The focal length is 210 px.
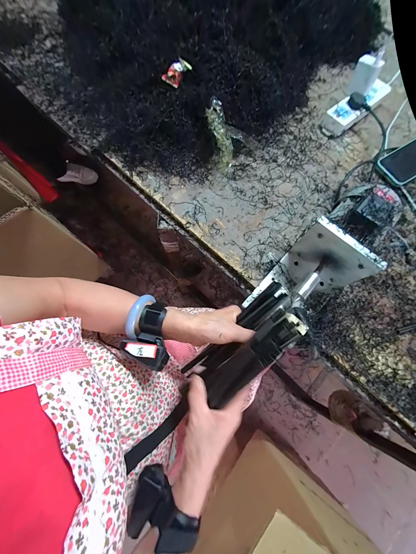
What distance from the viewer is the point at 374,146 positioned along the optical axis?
0.517 m

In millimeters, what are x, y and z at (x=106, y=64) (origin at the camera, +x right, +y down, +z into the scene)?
(-250, -523, 532)

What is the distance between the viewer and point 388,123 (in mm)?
537

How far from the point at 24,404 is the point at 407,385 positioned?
53.5cm

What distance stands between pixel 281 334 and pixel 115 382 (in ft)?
0.803

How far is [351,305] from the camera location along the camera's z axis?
15.95 inches

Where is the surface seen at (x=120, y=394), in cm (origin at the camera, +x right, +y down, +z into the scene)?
(-12.6, 16.9, 31.1)

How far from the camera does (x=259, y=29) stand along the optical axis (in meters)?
0.497

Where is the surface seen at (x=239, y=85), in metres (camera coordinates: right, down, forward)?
(0.066, -0.408, 0.458)

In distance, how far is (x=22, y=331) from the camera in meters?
0.189

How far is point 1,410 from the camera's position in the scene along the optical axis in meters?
0.160

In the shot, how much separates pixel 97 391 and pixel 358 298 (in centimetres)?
45.4

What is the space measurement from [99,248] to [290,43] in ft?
3.784

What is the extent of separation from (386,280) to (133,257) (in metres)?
1.111

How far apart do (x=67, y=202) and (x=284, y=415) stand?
5.347 feet

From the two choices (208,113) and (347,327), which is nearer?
(347,327)

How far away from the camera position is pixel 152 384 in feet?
1.173

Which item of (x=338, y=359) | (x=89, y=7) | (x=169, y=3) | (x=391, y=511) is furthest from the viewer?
(x=391, y=511)

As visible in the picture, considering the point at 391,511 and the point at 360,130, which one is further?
the point at 391,511

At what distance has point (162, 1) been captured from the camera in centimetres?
45.2

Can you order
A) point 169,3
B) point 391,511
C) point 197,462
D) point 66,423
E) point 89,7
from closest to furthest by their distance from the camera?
point 66,423
point 197,462
point 169,3
point 89,7
point 391,511

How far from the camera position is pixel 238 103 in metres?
0.469
